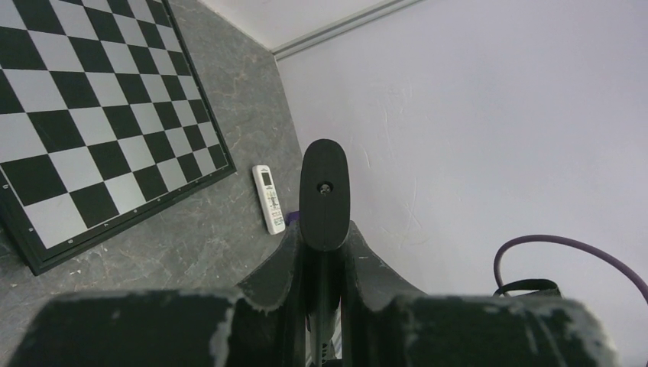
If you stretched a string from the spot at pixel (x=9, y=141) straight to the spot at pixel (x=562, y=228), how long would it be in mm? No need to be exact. roughly 966 mm
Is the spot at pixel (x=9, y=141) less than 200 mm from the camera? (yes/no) no
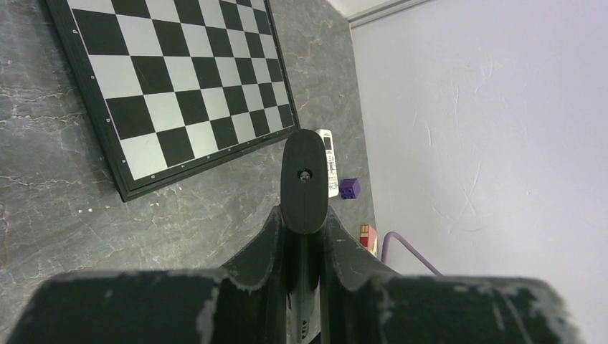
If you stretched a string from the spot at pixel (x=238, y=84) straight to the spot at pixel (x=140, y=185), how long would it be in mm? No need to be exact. roughly 186 mm
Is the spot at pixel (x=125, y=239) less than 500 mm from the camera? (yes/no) yes
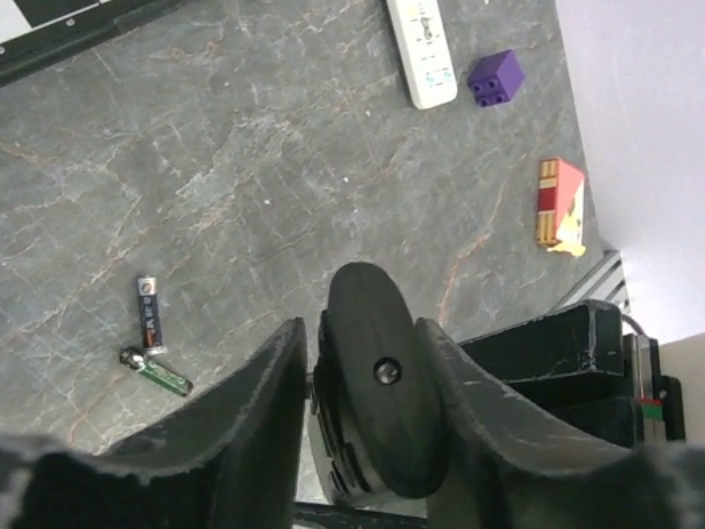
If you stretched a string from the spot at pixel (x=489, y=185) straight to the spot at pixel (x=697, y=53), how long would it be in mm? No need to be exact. roughly 291 mm
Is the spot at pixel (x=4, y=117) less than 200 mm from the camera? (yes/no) no
